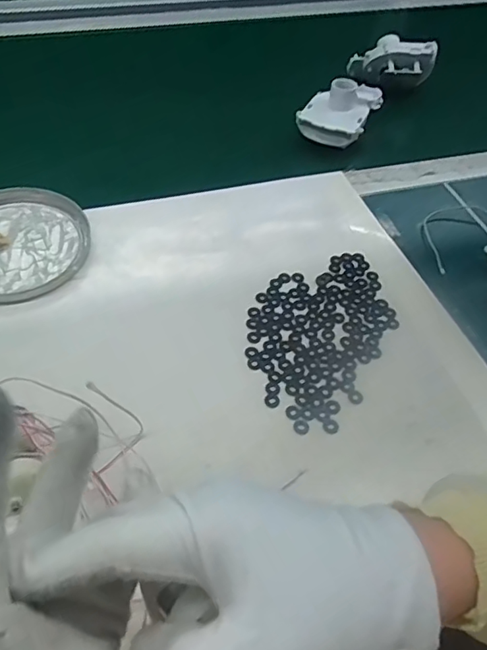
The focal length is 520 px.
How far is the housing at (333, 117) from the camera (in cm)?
58.4
